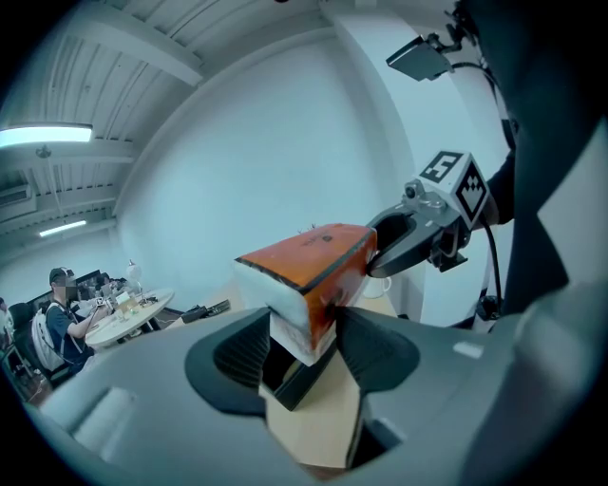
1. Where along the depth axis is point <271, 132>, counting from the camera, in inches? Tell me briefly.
From the lens, point <271, 132> is about 38.2 inches away.
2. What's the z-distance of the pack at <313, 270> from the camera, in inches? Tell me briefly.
From where the picture was taken, the pack at <313, 270> is about 3.7 inches away.
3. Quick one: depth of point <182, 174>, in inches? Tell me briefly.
Seen from the camera, point <182, 174> lies at a depth of 49.4 inches.
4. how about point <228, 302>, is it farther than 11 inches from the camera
yep
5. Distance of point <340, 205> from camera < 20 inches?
nope
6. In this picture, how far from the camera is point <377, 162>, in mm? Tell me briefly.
The camera sees point <377, 162> at a depth of 872 millimeters.
